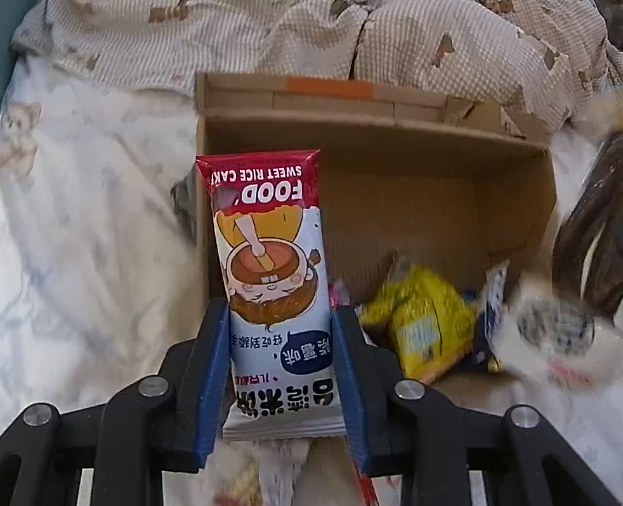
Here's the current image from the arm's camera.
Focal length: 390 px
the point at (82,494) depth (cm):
17.4
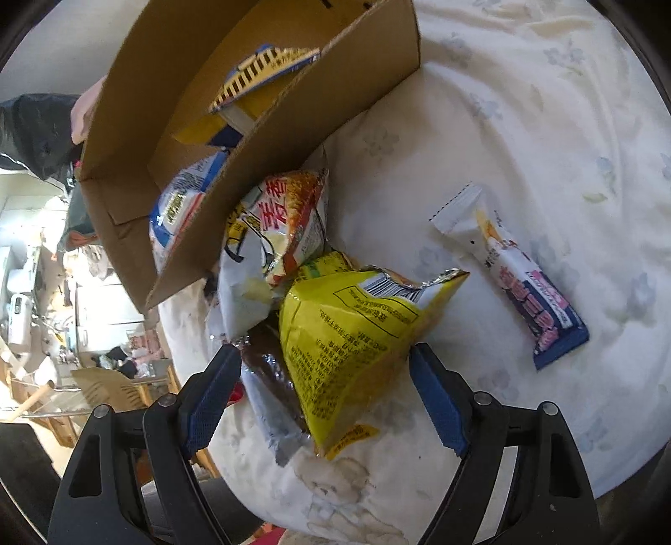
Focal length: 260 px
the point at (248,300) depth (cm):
14.2
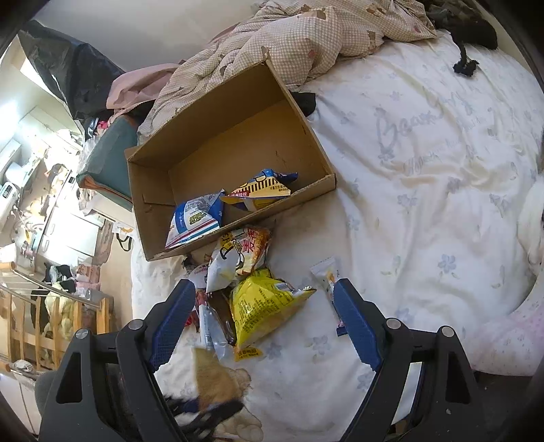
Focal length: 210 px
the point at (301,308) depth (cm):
22.8
